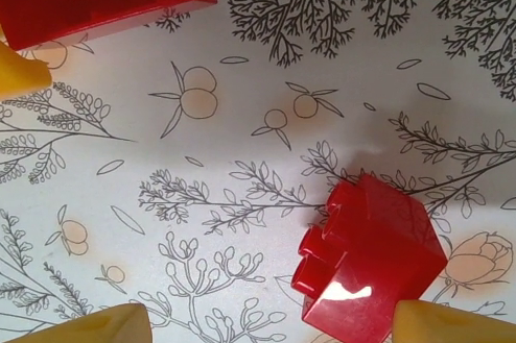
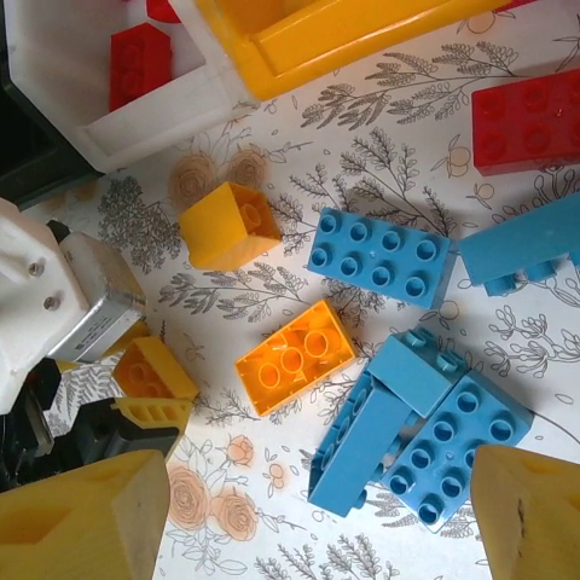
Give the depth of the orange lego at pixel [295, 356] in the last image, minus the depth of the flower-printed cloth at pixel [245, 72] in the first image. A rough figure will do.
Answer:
5 in.
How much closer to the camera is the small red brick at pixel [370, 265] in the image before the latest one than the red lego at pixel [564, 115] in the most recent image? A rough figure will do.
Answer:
3 in.
